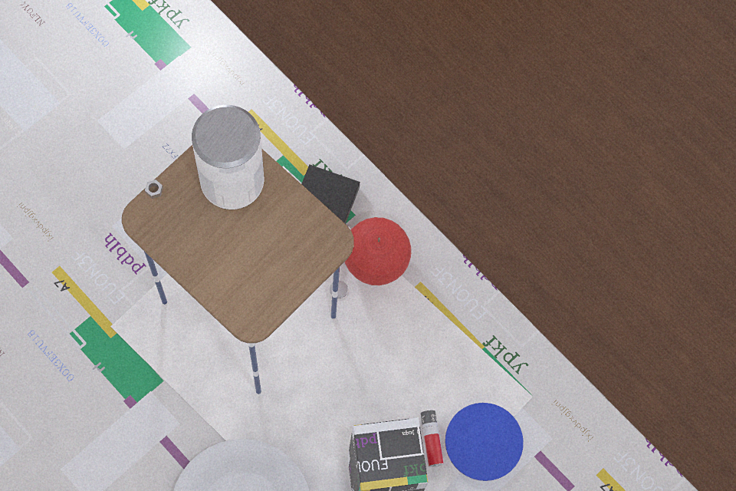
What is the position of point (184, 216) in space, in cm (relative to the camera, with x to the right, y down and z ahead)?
(-18.9, -3.0, 140.5)

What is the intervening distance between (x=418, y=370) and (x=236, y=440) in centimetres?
23.7

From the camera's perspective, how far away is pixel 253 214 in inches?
55.47

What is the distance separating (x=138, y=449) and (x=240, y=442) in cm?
12.3

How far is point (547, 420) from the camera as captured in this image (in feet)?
5.423

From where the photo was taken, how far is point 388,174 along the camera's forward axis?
100.57 inches

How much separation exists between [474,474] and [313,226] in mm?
407

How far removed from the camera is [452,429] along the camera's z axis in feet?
5.379

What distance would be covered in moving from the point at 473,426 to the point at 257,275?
39.6cm

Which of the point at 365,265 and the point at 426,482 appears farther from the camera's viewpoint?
the point at 365,265

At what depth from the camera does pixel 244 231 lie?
4.601ft

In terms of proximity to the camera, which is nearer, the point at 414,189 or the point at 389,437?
the point at 389,437

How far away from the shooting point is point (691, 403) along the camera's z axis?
7.996 feet

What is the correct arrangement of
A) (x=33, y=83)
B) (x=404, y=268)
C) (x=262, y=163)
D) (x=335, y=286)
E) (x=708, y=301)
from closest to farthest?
(x=262, y=163)
(x=335, y=286)
(x=404, y=268)
(x=33, y=83)
(x=708, y=301)

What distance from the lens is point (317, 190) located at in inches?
67.43

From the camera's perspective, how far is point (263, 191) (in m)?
1.417

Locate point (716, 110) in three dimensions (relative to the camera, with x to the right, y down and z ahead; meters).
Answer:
(0.671, -0.261, 2.627)
